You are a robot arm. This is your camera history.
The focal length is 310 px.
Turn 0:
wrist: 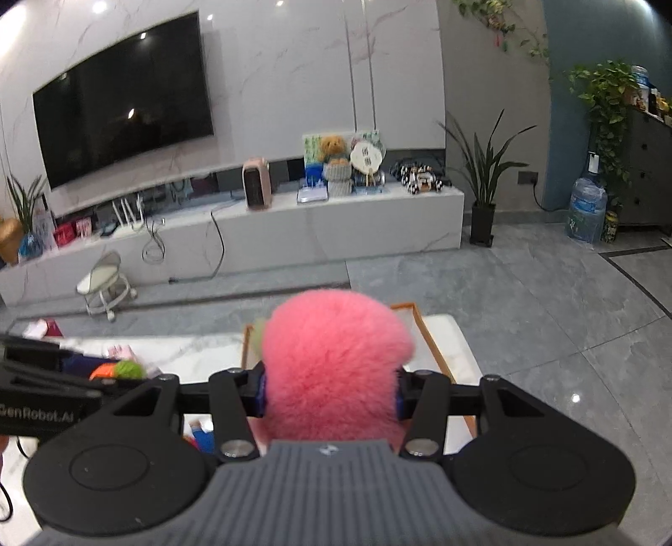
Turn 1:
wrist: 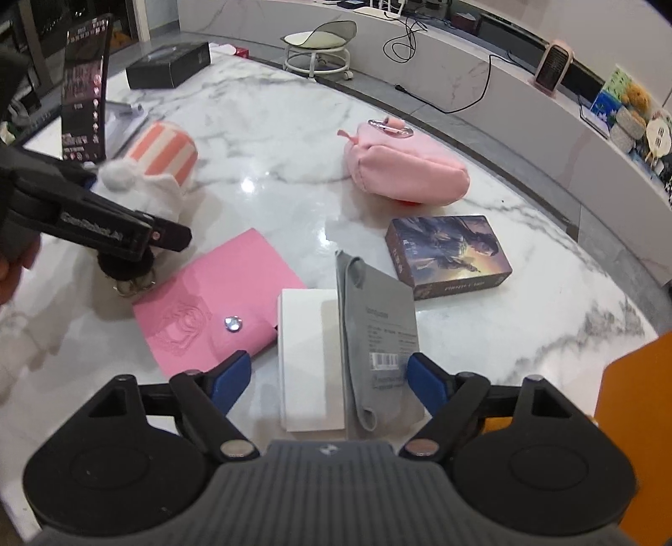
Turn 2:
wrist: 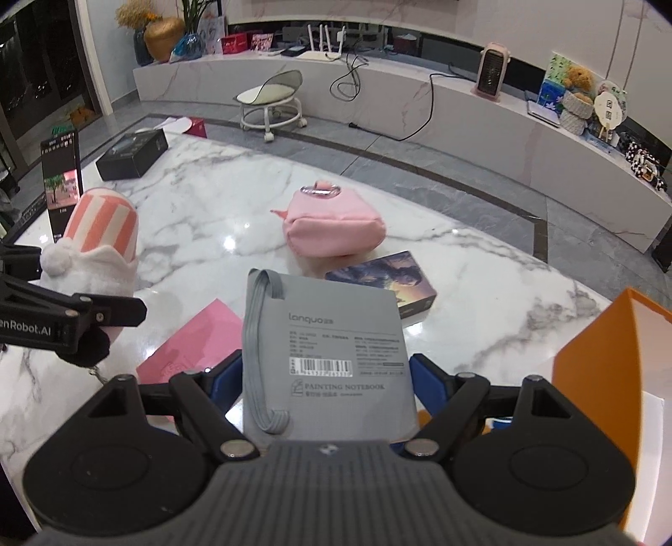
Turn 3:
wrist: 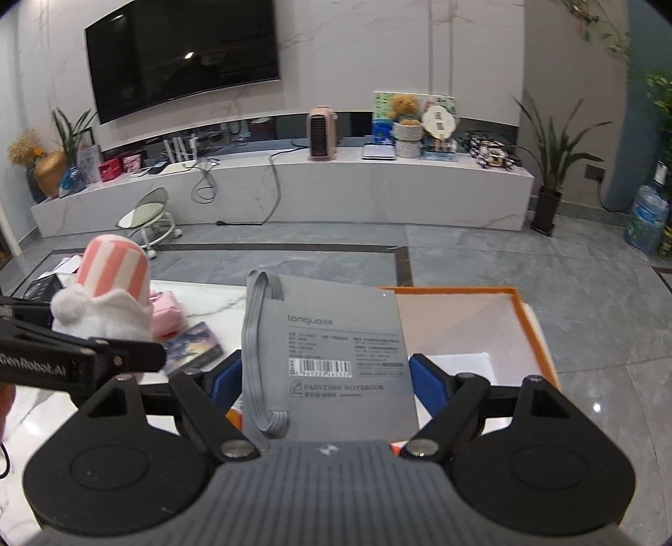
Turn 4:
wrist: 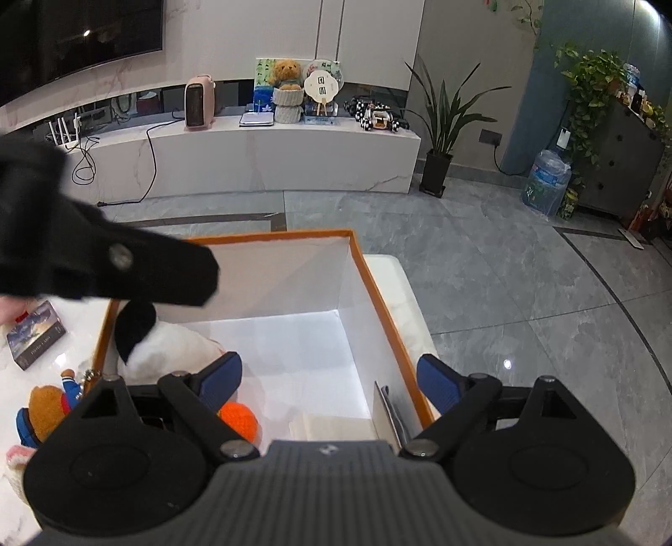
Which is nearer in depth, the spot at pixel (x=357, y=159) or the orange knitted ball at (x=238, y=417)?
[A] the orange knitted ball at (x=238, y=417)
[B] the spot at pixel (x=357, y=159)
[A]
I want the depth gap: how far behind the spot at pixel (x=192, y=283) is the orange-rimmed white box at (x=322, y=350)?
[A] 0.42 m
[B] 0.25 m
[B]
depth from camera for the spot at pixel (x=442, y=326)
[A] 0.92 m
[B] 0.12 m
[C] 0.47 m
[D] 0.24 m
[A]
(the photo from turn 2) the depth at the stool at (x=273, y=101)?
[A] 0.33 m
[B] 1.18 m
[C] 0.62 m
[B]
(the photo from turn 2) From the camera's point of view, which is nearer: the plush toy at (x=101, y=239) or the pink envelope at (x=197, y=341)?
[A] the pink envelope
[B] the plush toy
[B]
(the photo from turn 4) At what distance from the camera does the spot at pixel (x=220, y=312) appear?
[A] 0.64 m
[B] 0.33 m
[B]
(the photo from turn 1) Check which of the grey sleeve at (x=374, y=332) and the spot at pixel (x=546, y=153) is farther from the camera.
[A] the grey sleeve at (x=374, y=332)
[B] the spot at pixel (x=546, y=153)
[B]
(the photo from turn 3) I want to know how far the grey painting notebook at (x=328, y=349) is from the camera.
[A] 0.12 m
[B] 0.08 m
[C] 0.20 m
[A]
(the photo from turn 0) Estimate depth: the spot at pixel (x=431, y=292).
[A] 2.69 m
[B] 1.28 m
[B]
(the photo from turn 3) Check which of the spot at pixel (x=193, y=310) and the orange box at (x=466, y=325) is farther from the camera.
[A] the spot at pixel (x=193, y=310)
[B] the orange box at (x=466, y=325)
[A]
